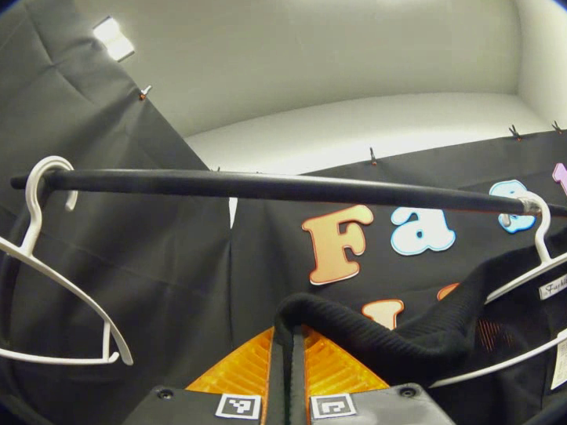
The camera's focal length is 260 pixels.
What's the z-distance of the black clothes rail @ (289, 187) from the camera in millimeters? Use a full sentence.
Relative to the camera, the black clothes rail @ (289, 187) sits at a depth of 155 mm.

What's the camera depth reading for the spot at pixel (148, 229) in millimeters? Use a full sentence.
Seen from the camera, the spot at pixel (148, 229) lies at a depth of 663 mm.

Is the spot at pixel (382, 43) farther from the camera than the spot at pixel (179, 304), or is it the other way around? Use a full sentence.
Depth comparison of the spot at pixel (382, 43) and the spot at pixel (179, 304): the farther is the spot at pixel (382, 43).

Camera-wise, the spot at pixel (412, 274) or the spot at pixel (369, 229), which is closer? Use a full sentence.
Of the two, the spot at pixel (412, 274) and the spot at pixel (369, 229), the one nearest the camera is the spot at pixel (412, 274).

Is the spot at pixel (179, 259) at a shallower depth than the spot at pixel (416, 166)?
yes

Length of the straight line joining the spot at pixel (416, 166) and the black clothes rail @ (289, 187) in millimeters? Use a full sentence.
The spot at pixel (416, 166) and the black clothes rail @ (289, 187) sit about 902 mm from each other.

